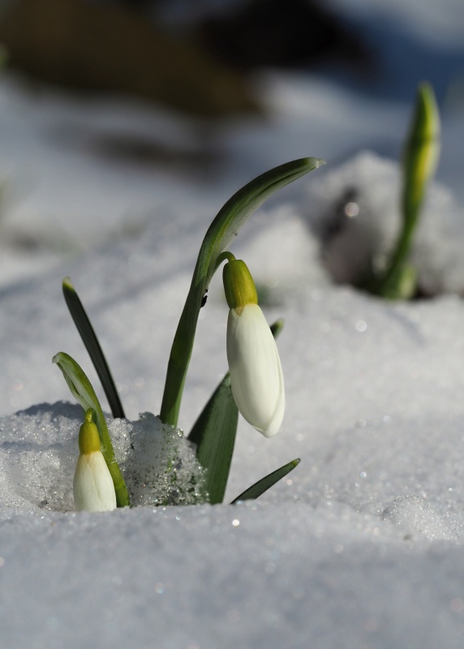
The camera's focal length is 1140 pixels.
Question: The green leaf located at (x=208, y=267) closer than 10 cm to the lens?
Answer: No

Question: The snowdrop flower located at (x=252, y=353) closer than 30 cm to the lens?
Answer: Yes

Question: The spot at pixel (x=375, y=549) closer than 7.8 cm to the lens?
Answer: No

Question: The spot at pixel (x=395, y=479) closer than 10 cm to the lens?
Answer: No

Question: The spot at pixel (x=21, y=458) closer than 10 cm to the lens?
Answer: No

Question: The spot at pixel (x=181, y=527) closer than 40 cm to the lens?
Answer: Yes

